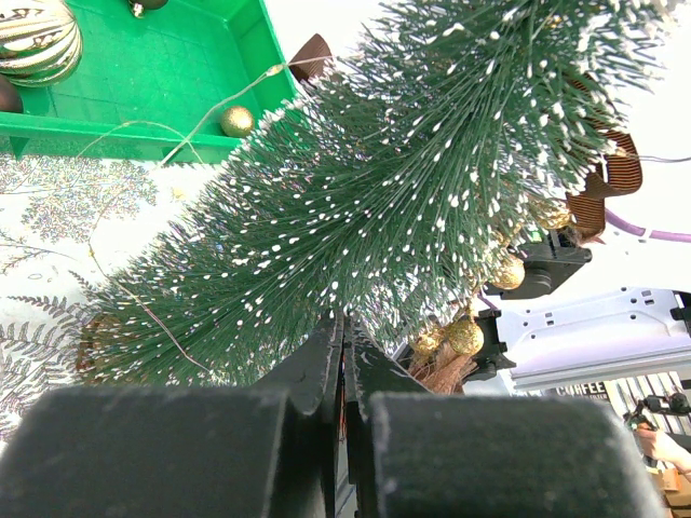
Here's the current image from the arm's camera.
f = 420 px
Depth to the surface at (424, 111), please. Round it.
6in
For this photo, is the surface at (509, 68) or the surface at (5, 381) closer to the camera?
The surface at (509, 68)
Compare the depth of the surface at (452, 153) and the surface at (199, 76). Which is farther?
The surface at (199, 76)
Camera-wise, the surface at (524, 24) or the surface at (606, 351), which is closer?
The surface at (524, 24)
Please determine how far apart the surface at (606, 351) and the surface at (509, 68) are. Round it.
35in
